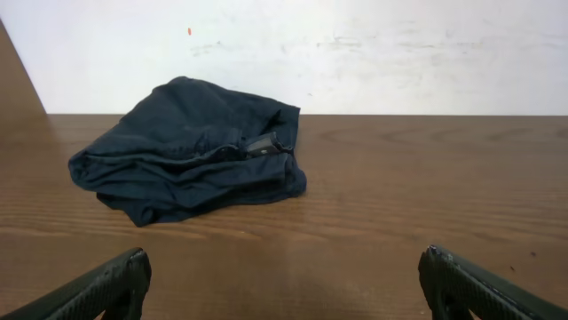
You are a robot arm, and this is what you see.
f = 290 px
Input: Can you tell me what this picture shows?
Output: A crumpled piece of dark fabric lies on a brown wooden surface in front of a white wall, with two black gripper fingers at the bottom corners.
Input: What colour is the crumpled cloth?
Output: Dark navy blue
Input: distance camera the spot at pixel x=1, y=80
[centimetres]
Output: 54.6 cm.
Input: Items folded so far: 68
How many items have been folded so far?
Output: So far, 68 items have been folded.
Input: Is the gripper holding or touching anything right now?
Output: No, the gripper is open and isn't holding anything.
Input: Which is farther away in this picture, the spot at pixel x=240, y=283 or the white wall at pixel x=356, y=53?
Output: The white wall at pixel x=356, y=53.
